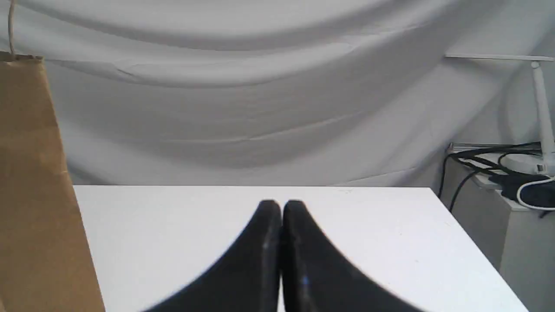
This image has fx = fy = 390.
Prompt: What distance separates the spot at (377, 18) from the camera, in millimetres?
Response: It's about 1014 millimetres away.

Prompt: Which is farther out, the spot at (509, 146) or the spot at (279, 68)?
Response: The spot at (509, 146) is deeper.

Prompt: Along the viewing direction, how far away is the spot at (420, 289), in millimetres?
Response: 447 millimetres, roughly.

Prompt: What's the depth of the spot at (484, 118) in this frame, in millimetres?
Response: Its depth is about 1237 millimetres.

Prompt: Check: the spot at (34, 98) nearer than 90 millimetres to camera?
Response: no

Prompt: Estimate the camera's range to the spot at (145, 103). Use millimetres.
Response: 1037 millimetres.

